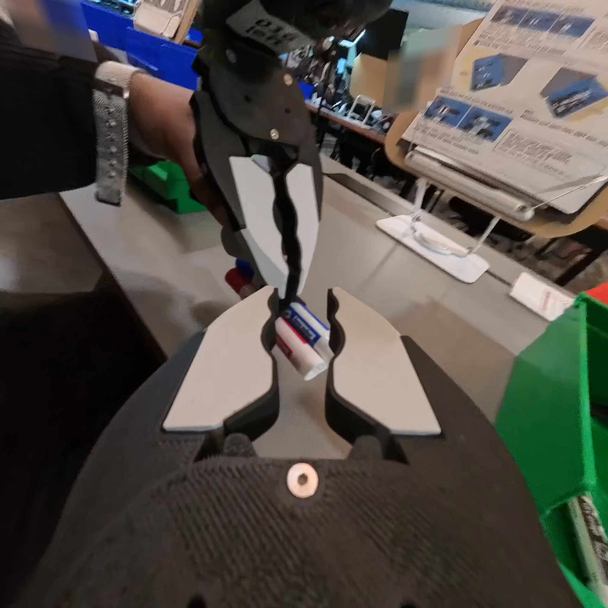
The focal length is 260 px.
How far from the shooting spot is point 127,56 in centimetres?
70.0

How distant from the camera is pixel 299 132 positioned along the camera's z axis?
17.4cm

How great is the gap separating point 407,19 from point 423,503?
2.285m

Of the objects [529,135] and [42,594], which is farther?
[529,135]

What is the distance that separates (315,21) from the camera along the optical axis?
0.119 metres

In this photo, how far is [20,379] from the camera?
21.2cm

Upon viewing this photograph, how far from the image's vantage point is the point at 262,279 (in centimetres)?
17.4

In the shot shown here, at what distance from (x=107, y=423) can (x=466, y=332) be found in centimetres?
42.5

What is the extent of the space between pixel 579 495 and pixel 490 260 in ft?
1.662

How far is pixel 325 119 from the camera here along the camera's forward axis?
6.678 feet

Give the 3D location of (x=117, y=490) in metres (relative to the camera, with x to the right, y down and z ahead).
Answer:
(-0.038, 0.038, 0.052)

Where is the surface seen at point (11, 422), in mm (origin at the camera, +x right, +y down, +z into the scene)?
(-210, 86, 184)

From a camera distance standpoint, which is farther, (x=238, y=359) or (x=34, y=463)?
(x=34, y=463)

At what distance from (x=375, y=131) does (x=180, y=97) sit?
211.0 centimetres

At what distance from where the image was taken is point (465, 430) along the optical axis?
0.064 m

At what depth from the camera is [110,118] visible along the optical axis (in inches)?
7.04

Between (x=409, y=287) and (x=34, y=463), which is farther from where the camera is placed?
(x=409, y=287)

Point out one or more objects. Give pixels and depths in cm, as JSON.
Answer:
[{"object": "marker", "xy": [589, 539], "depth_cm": 17.8}, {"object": "white card", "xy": [539, 299], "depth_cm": 49.7}, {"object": "document stand", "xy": [434, 246], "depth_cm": 52.4}]
